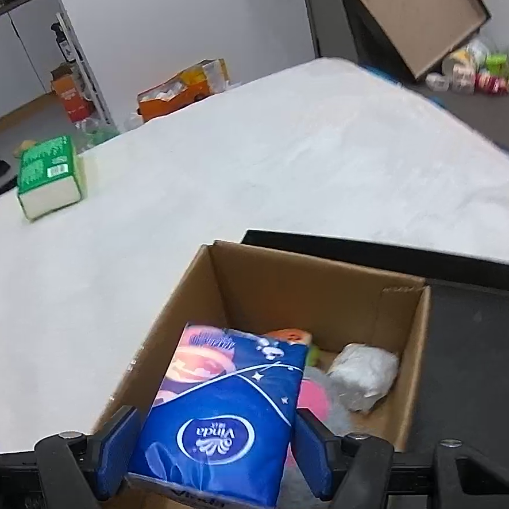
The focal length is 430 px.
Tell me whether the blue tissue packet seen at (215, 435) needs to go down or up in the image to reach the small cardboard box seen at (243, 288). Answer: Up.
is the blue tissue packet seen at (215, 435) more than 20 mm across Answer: Yes.
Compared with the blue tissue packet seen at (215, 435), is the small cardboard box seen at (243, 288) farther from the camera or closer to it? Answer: Farther.
